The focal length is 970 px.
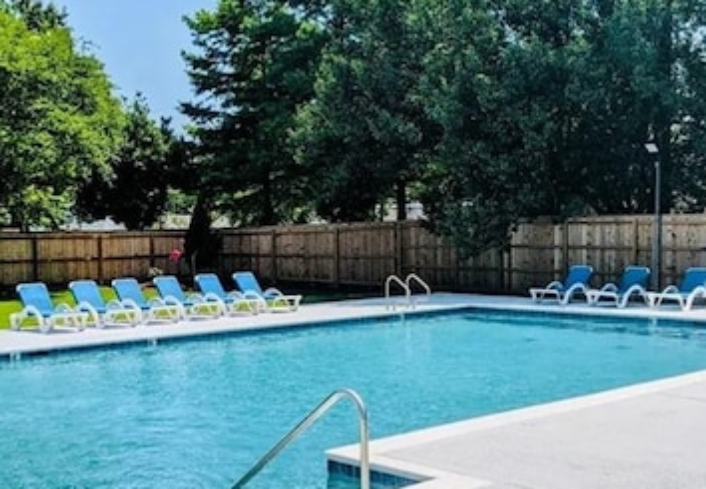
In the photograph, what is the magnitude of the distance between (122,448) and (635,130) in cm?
1564

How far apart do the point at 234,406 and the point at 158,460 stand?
235 centimetres

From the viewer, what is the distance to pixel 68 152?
2575 centimetres

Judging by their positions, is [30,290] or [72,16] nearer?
[30,290]

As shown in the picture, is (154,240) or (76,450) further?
(154,240)

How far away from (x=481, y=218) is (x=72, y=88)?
12.4 m

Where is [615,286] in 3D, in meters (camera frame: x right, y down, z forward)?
(5.21, 0.83, 19.61)

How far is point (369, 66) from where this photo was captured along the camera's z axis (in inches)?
938

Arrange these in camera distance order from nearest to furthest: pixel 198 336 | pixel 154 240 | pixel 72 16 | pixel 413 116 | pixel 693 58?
1. pixel 198 336
2. pixel 693 58
3. pixel 413 116
4. pixel 154 240
5. pixel 72 16

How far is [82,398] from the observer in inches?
444

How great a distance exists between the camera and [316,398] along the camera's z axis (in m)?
11.4

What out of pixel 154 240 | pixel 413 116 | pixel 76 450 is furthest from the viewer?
pixel 154 240

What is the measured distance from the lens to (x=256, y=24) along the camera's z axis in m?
29.5

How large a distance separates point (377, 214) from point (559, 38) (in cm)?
1386

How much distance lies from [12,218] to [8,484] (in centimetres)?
2357

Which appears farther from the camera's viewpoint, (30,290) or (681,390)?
(30,290)

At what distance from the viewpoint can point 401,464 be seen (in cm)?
664

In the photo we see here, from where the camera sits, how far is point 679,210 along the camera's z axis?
2256 cm

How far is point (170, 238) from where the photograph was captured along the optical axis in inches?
1157

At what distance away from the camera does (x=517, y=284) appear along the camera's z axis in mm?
22421

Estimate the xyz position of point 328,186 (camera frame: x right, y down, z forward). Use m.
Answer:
(-0.66, -1.52, 25.40)

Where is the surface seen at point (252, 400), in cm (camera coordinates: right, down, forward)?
(-117, 180, 1128)

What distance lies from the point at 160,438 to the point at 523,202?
1313 cm
